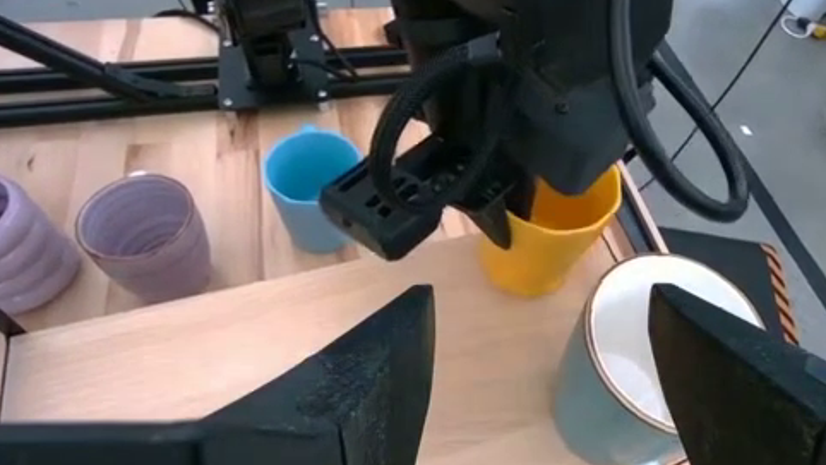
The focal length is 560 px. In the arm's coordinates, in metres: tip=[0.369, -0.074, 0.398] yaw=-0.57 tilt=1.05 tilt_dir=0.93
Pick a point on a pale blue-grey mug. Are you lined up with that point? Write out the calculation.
Pale blue-grey mug: at (633, 364)
Going straight down, the gripper lands: below the picture
Gap right in the picture ≈ 0.073 m
Gap up in the picture ≈ 0.054 m
Picture right, in the arm's axes = (cos(yaw), sin(yaw)) = (cos(-0.57), sin(-0.57)) = (0.842, -0.540)
Picture up, in the arm's axes = (-sin(yaw), cos(yaw)) = (0.540, 0.842)
Move = gap right * picture right + gap up * picture up = 0.073 * (0.842, -0.540) + 0.054 * (0.540, 0.842) = (0.091, 0.006) m
New position = tip + move = (0.369, -0.074) + (0.091, 0.006) = (0.460, -0.068) m
Length of the move = sqrt(0.091^2 + 0.006^2) = 0.091 m
Lined up (within 0.02 m)? 0.091 >= 0.02, so no
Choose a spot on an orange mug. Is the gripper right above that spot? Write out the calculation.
Orange mug: at (545, 246)
Going straight down, the gripper lands: below the picture
Gap right in the picture ≈ 0.043 m
Gap up in the picture ≈ 0.143 m
Picture right, in the arm's axes = (cos(yaw), sin(yaw)) = (cos(-0.57), sin(-0.57)) = (0.842, -0.540)
Picture up, in the arm's axes = (-sin(yaw), cos(yaw)) = (0.540, 0.842)
Move = gap right * picture right + gap up * picture up = 0.043 * (0.842, -0.540) + 0.143 * (0.540, 0.842) = (0.113, 0.097) m
New position = tip + move = (0.369, -0.074) + (0.113, 0.097) = (0.482, 0.023) m
Length of the move = sqrt(0.113^2 + 0.097^2) = 0.149 m
Lined up (within 0.02 m)? 0.149 >= 0.02, so no
